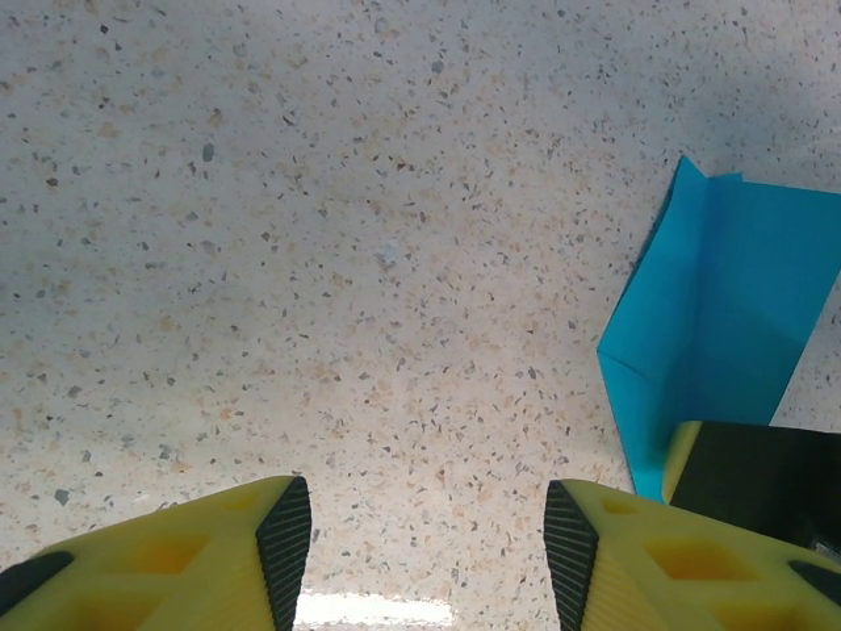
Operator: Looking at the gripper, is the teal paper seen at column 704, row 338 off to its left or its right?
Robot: right
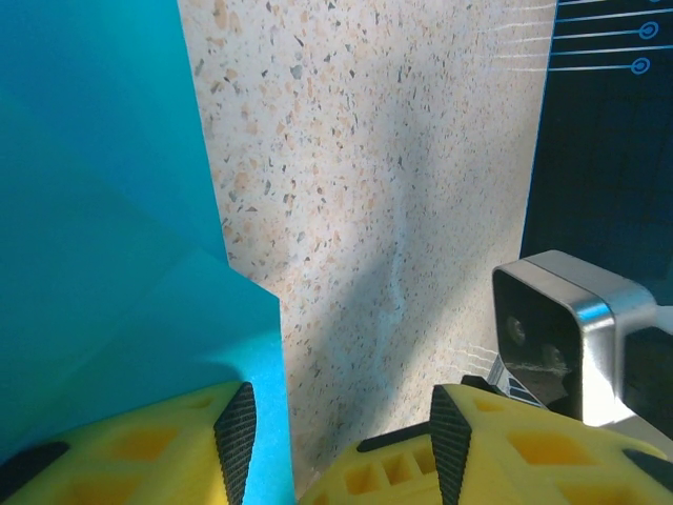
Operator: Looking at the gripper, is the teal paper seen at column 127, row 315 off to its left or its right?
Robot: left
